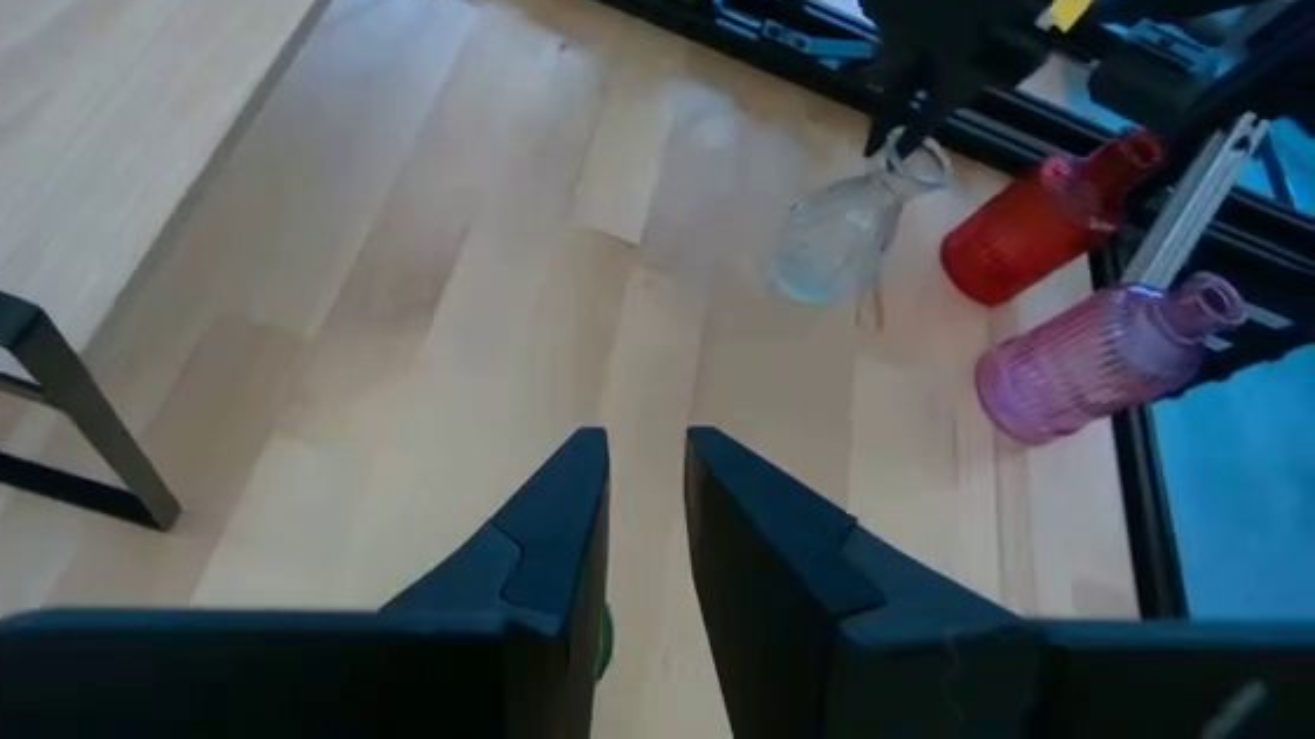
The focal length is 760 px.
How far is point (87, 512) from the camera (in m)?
0.30
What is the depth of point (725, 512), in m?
0.08
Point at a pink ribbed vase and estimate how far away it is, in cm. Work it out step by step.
Position in the image: (1093, 353)
Endpoints: (1087, 297), (1135, 404)
Size in pixels = √((1135 - 1087)² + (404 - 297)²) = 117 px
Physical size ≈ 6.1 cm
Distance = focal length × physical size / size in pixels = 760 × 6.1 / 117 = 39.6 cm
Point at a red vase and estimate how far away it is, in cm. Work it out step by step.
Position in the image: (1023, 235)
Endpoints: (1029, 173), (1084, 255)
Size in pixels = √((1084 - 1029)² + (255 - 173)²) = 99 px
Physical size ≈ 5.8 cm
Distance = focal length × physical size / size in pixels = 760 × 5.8 / 99 = 44.5 cm
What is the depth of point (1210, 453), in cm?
51.1
